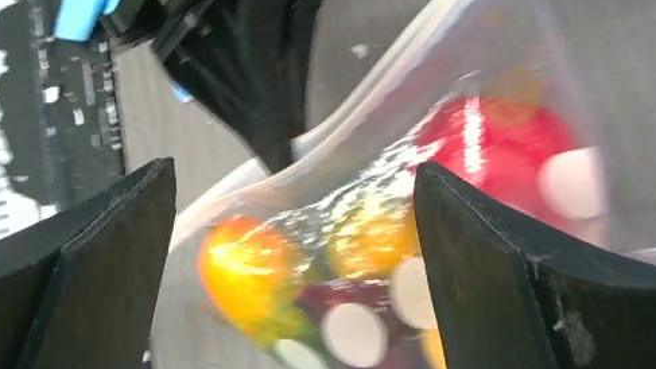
In this wrist-cam shot, is the bag @ column 500, row 154 on the left or the right side of the fingers?
=> Right.
find the forward offset of the bag @ column 500, row 154 from the fingertips along the approach axis
(Unit: cm) Roughly is fine.
=> 5 centimetres.
